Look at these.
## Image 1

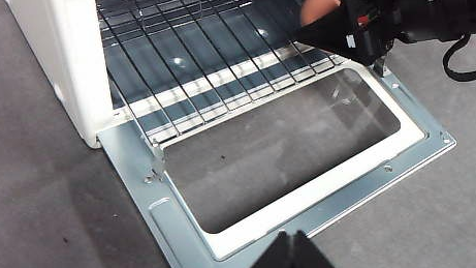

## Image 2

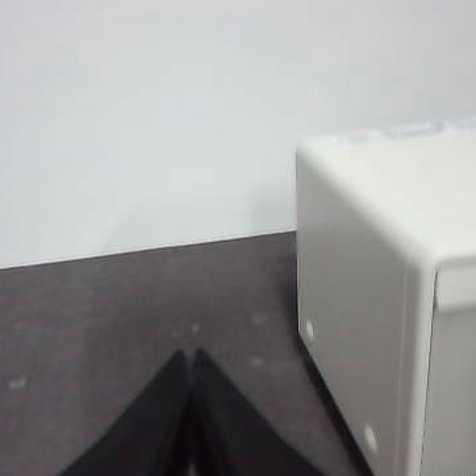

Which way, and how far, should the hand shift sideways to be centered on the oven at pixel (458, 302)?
right: 12.3 cm
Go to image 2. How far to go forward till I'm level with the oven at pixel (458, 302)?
14.3 cm
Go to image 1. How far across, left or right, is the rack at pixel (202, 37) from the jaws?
left: 9.5 cm
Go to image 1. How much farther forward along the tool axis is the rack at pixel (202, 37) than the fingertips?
38.8 cm
